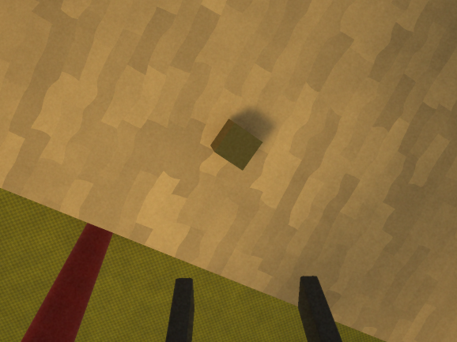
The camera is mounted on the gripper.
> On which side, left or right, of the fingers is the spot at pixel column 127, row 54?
left
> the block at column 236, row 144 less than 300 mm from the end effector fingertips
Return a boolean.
true
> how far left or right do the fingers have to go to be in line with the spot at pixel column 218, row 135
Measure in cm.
left by 1 cm
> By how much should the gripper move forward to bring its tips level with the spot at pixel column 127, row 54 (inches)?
around 11 in
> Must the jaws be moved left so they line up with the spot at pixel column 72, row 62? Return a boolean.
true
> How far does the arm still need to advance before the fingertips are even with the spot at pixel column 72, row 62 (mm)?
around 269 mm
